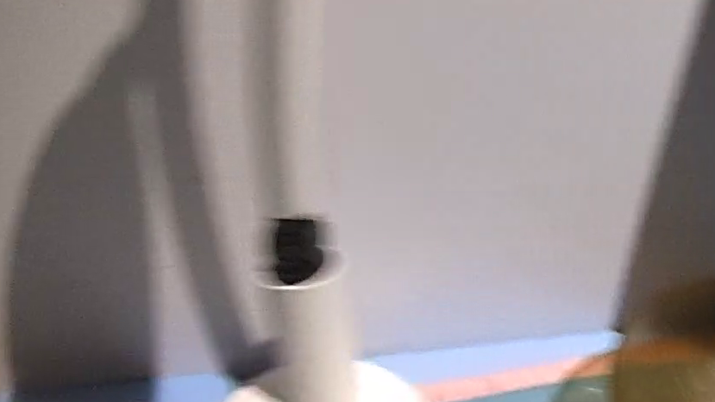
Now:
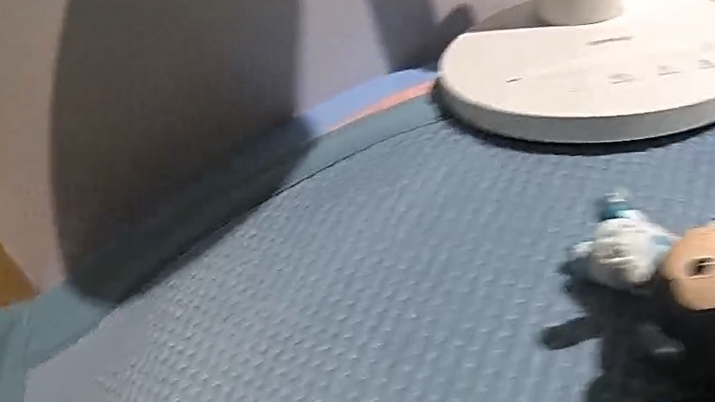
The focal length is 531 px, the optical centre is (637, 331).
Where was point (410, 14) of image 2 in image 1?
[231, 338]
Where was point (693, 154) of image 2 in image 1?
out of view
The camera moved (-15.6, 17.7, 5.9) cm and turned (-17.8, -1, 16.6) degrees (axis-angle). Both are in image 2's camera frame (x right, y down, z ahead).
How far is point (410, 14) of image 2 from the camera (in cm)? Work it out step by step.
In image 1: (231, 338)
Lens distortion: too large to triangulate
Depth by eye ≈ 24.5 cm
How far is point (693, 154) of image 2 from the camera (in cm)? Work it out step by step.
In image 1: out of view, so can't triangulate
Depth by eye ≈ 19.0 cm
